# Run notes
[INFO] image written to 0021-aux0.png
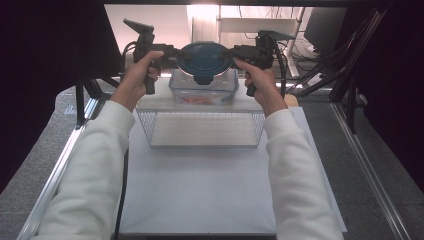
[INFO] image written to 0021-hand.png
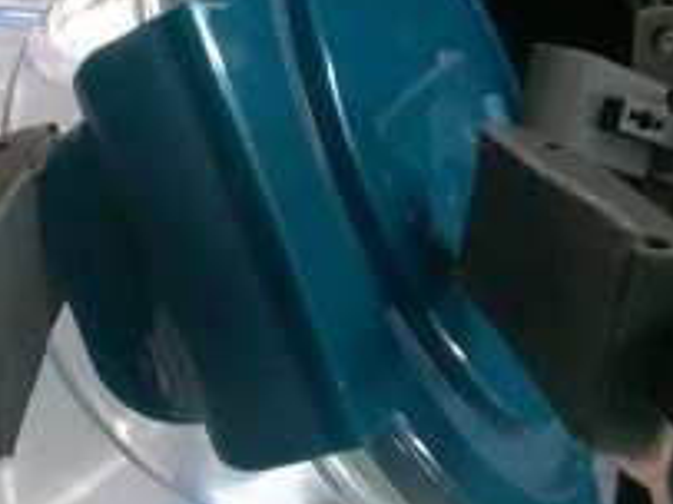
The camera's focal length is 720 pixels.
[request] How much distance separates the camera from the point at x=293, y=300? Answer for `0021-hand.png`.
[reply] 9.8 centimetres
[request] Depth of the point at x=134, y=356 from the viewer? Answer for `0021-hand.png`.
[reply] 11.1 centimetres
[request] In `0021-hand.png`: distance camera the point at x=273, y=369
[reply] 10.0 centimetres
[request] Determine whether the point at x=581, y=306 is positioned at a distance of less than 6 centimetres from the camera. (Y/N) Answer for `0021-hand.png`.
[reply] N
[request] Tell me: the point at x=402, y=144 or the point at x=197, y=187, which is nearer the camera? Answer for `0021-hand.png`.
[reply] the point at x=197, y=187
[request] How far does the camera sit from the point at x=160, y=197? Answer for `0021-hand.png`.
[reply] 9.6 centimetres
